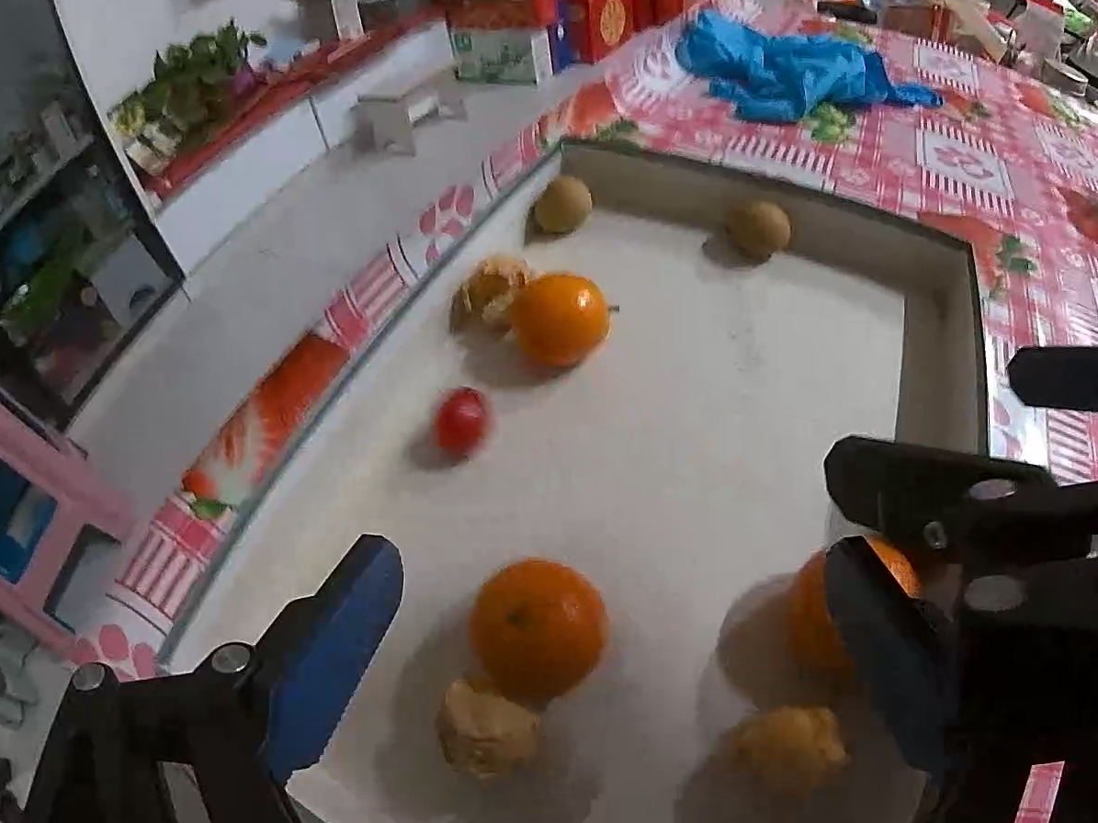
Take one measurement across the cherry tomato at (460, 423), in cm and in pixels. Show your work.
Real span ≈ 2.4 cm
Edges: (445, 451), (479, 392)
Span in the image = √((479 - 445)² + (451 - 392)²) = 68 px
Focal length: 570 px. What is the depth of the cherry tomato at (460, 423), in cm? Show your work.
Distance from the camera = focal length × real span / span in the image = 570 × 2.4 / 68 = 20.1 cm
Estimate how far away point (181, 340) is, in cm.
103.4
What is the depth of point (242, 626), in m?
0.146
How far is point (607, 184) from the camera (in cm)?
27.3
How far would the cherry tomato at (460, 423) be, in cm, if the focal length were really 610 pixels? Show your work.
Distance from the camera = focal length × real span / span in the image = 610 × 2.4 / 68 = 21.5 cm
